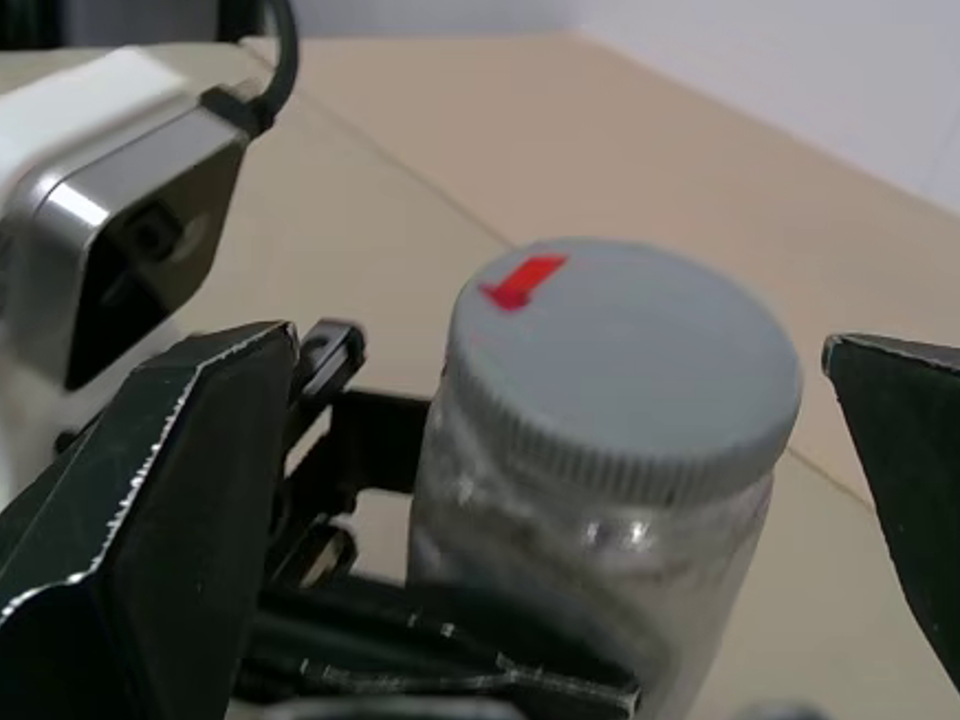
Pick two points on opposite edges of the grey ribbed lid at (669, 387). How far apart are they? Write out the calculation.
Actual span ≈ 5.0 cm
Edges: (451, 315), (790, 428)
Span in pixels = √((790 − 451)² + (428 − 315)²) = 357 px
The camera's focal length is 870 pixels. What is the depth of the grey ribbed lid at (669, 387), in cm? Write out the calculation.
Depth = focal length × actual span / span in pixels = 870 × 5.0 / 357 = 12.2 cm
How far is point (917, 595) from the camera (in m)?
0.084
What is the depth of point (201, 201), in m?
0.154
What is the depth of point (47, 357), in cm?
14.0
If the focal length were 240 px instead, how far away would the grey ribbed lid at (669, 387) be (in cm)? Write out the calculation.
Depth = focal length × actual span / span in pixels = 240 × 5.0 / 357 = 3.4 cm
